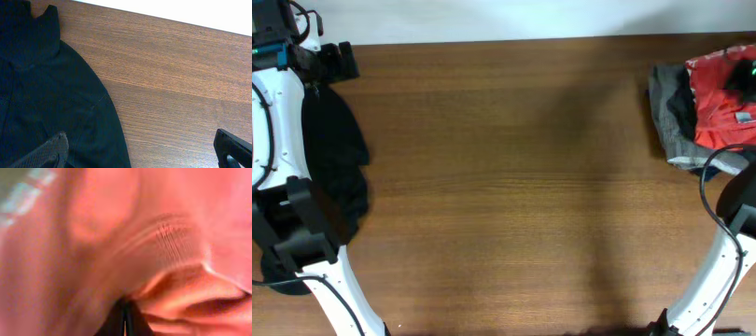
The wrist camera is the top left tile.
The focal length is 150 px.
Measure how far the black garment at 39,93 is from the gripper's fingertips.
23.7 centimetres
